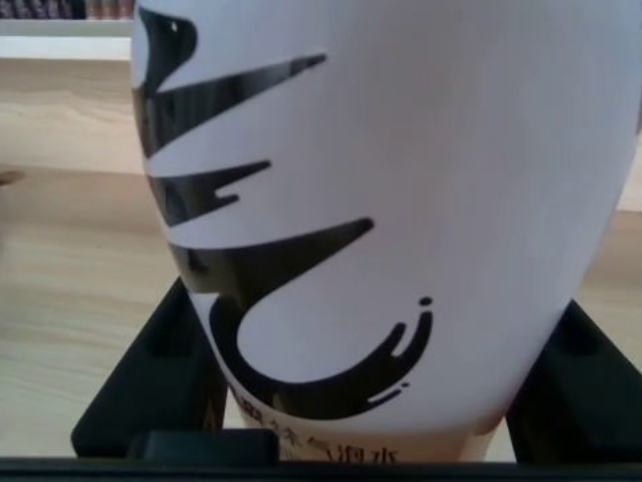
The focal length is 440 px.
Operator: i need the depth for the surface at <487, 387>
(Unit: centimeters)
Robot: 7.2 cm
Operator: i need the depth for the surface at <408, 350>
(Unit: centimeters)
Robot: 6.3 cm
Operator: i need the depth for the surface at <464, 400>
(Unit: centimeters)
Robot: 7.1 cm
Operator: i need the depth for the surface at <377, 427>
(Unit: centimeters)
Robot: 7.3 cm
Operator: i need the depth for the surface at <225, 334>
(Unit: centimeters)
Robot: 6.9 cm
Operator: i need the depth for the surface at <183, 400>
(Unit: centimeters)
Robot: 7.3 cm
